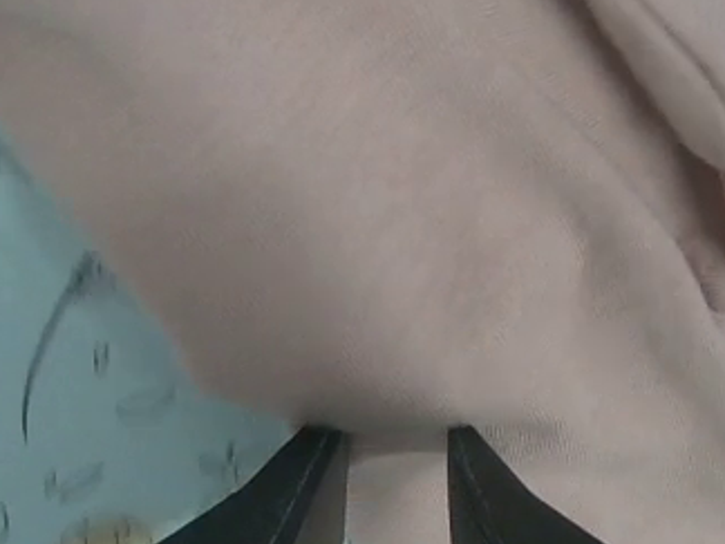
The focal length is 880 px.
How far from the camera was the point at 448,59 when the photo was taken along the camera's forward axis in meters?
0.134

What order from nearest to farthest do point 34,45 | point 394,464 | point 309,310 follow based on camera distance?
point 34,45 < point 309,310 < point 394,464

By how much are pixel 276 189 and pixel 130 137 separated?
21 millimetres

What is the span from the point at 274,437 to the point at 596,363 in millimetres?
60

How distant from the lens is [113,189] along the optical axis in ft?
0.392

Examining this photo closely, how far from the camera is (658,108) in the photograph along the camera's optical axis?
0.152m

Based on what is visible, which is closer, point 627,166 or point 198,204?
point 198,204

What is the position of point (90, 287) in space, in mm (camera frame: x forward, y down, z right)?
(125, 2, -38)

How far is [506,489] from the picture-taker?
10.6 cm

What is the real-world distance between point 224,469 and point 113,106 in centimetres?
6.1

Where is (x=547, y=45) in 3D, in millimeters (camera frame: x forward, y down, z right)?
(142, -36, 30)

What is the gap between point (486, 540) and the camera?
0.091 m

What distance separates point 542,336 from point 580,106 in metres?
0.039

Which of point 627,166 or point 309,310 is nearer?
point 309,310

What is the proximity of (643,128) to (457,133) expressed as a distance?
0.039m

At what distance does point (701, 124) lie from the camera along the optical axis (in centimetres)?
14.9

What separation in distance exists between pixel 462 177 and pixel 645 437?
70 mm

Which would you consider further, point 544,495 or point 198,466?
point 544,495

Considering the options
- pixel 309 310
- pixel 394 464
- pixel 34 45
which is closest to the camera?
pixel 34 45

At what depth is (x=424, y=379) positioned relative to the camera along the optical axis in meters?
0.142

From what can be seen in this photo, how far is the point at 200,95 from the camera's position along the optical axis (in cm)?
11.8

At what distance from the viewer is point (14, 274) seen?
0.120 m

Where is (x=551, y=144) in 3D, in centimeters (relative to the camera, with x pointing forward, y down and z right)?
(14.3, -2.1, 3.1)
